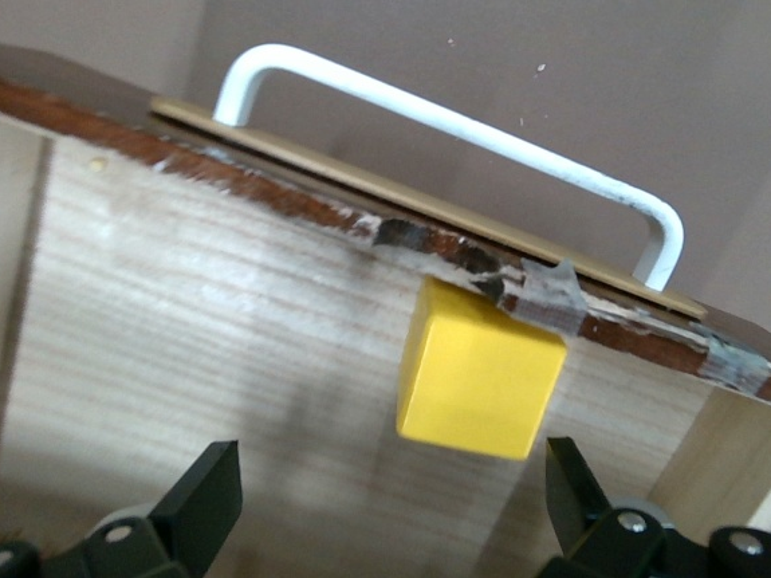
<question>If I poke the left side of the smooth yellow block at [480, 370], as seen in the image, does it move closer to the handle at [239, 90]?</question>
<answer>no</answer>
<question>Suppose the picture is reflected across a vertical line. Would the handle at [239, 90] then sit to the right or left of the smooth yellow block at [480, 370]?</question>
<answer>right</answer>
